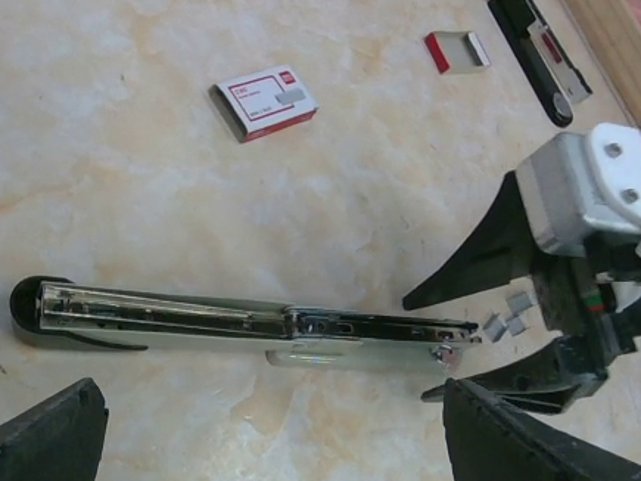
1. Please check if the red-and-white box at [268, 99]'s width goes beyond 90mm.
no
